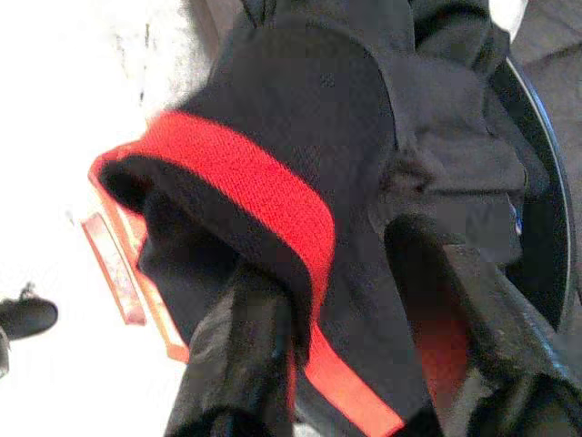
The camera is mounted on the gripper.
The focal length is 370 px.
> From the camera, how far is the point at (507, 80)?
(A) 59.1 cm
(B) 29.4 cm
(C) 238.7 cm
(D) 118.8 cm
B
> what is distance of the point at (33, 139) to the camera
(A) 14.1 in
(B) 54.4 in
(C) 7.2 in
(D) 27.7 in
D
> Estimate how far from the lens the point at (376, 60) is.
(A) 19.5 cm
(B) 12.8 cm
B
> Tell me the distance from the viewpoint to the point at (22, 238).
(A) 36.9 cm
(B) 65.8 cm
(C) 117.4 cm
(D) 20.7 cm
B
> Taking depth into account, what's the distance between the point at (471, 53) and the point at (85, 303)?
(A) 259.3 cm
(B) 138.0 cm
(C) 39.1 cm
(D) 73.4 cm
D
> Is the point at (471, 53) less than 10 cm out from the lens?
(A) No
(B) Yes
A
